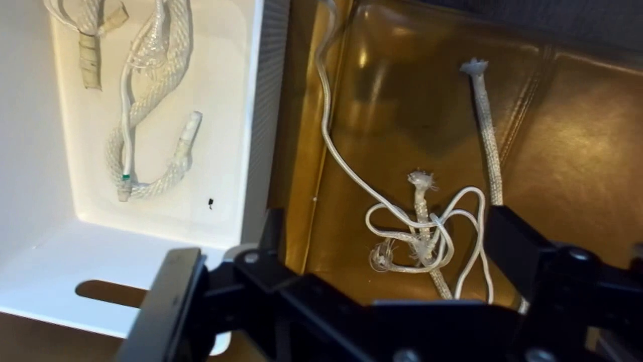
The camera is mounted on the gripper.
<question>For pixel (140, 184) and pixel (108, 320), whose distance to the camera is larger?</question>
<answer>Pixel (140, 184).</answer>
<question>Estimate the distance from the camera to pixel (518, 134). I need it in inches. Round it. Spell it out.</question>
<answer>Seventeen inches.</answer>
<question>How far from the camera would you say pixel (158, 48) is in inches? Round it. Spell it out.</question>
<answer>Sixteen inches.</answer>
<question>pixel (292, 302) vs pixel (193, 159), which is further away</question>
<answer>Pixel (193, 159).</answer>
<question>How much distance lies between pixel (292, 302) and pixel (108, 320), point to point in inches? Round it. Spell it out.</question>
<answer>Thirteen inches.</answer>
<question>Depth of pixel (184, 141) from the viewer in inches? Round it. Spell it out.</question>
<answer>Eighteen inches.</answer>
